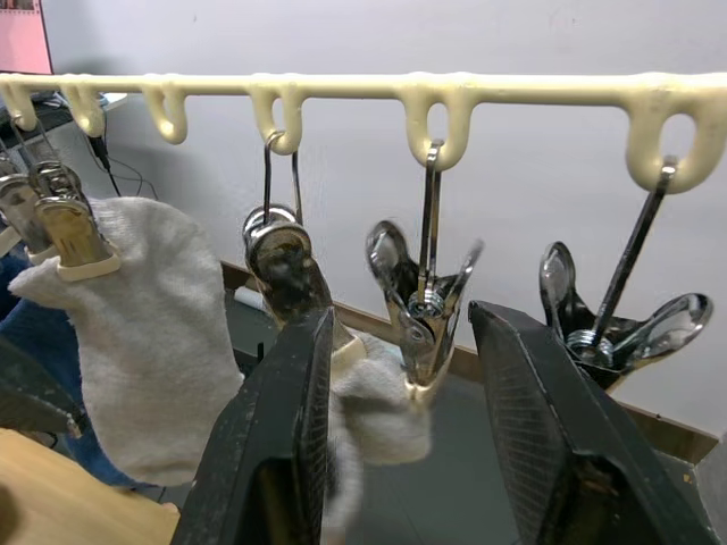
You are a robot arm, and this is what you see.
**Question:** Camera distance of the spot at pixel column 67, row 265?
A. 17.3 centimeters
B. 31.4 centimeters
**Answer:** A. 17.3 centimeters

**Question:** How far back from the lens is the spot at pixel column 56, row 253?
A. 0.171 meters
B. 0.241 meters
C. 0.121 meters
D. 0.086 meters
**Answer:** A. 0.171 meters

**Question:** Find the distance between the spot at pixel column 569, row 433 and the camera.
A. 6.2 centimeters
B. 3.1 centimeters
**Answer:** A. 6.2 centimeters

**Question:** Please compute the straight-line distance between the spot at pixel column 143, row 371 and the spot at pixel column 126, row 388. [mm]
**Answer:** 12 millimeters

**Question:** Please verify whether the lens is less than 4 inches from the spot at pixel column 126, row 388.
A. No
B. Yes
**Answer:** A. No

